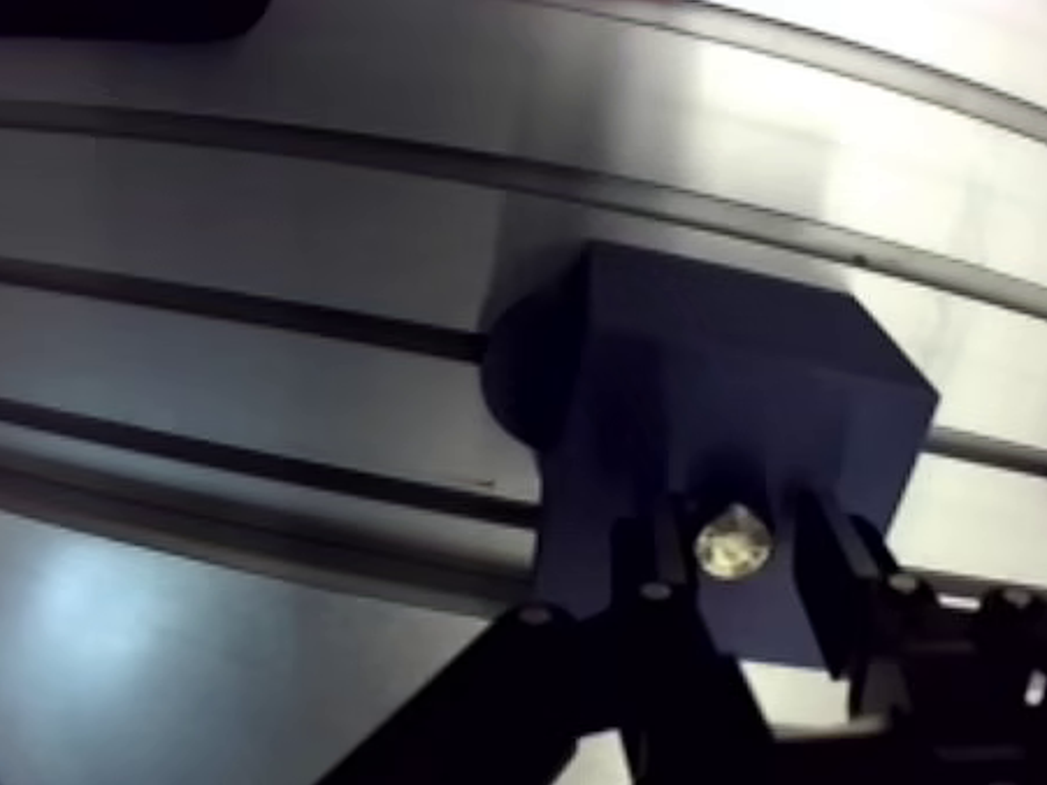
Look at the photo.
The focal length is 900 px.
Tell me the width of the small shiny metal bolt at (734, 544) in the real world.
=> About 1.6 cm.
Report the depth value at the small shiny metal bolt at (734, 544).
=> About 18.1 cm.
